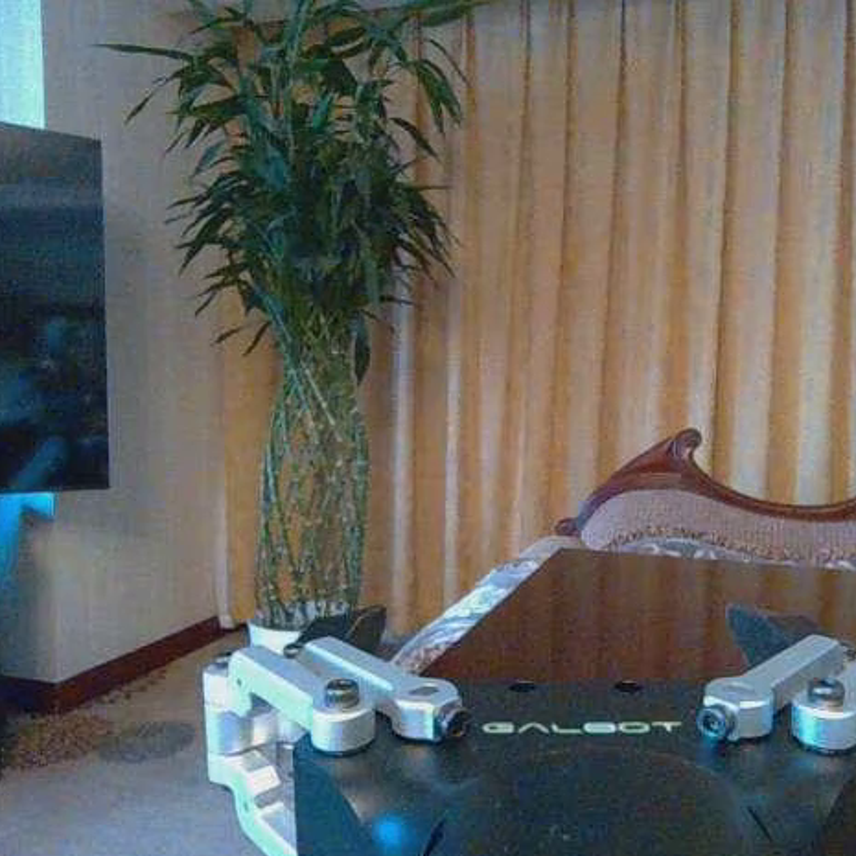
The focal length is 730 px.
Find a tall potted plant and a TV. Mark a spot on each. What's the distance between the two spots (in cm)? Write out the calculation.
Tall potted plant: pixel (308, 210), depth ≈ 187.4 cm
TV: pixel (17, 266), depth ≈ 183.9 cm
Offset in the image plane ≈ 75.2 cm
Depth offset = 187.4 - 183.9 = 3.5 cm
Total distance = √(offset in the image plane² + depth offset²) = √(75.2² + 3.5²) = 75.3 cm
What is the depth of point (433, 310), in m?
2.609
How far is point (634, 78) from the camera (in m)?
2.393
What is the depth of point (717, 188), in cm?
234.2
